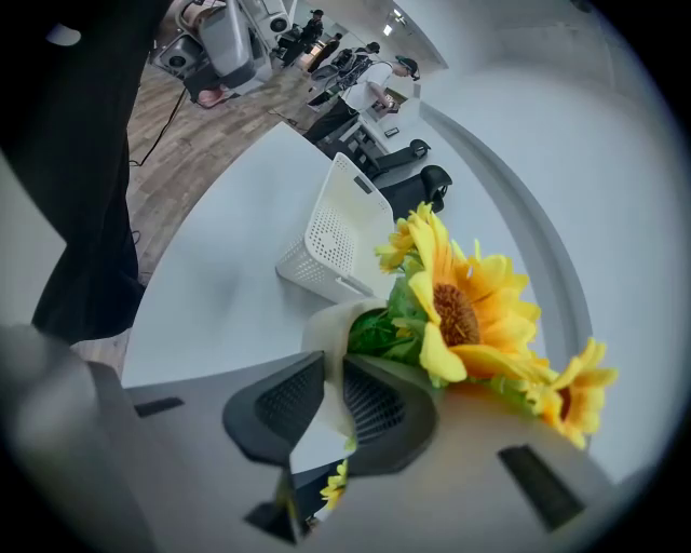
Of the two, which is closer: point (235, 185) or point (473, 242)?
point (235, 185)

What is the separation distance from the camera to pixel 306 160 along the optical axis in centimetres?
49.2

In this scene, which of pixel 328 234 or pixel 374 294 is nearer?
pixel 374 294

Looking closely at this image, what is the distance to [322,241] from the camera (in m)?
0.419

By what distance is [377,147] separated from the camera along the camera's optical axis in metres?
1.535

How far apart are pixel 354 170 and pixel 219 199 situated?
1.145 ft

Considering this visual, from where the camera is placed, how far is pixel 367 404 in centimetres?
7.9

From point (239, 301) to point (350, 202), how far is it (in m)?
0.428

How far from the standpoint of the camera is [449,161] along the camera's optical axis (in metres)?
0.997

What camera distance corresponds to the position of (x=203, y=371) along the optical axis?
7.27 inches

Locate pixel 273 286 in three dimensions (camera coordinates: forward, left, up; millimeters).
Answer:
(310, 128, -23)

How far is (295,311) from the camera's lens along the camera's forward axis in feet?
1.072

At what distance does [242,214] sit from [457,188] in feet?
4.128

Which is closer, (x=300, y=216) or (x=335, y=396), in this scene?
(x=335, y=396)

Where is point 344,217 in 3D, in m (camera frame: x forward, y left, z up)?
(0.522, -0.022, 0.191)

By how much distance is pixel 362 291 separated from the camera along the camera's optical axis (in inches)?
11.39

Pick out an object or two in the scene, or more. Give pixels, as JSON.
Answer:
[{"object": "small cream pot", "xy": [323, 323]}]

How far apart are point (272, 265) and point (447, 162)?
1514 millimetres
